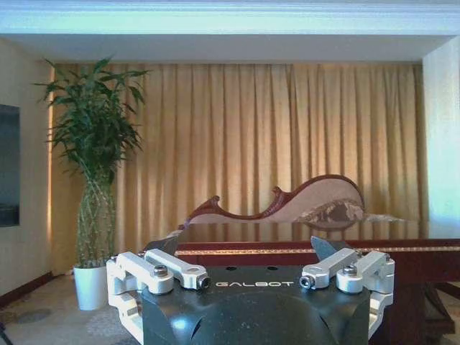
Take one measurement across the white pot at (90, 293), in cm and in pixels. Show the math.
True size: about 34.4 cm
Opposite edges: (89, 268), (92, 309)
Size in the image = sqrt((92 - 89)^2 + (309 - 268)^2) = 41 px
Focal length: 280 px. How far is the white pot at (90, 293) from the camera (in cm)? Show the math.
Depth = focal length * true size / size in the image = 280 * 34.4 / 41 = 234.9 cm
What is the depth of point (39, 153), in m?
2.877
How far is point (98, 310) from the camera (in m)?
2.285
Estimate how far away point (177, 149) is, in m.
3.135
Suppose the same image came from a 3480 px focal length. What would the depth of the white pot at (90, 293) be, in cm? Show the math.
Depth = focal length * true size / size in the image = 3480 * 34.4 / 41 = 2919.8 cm
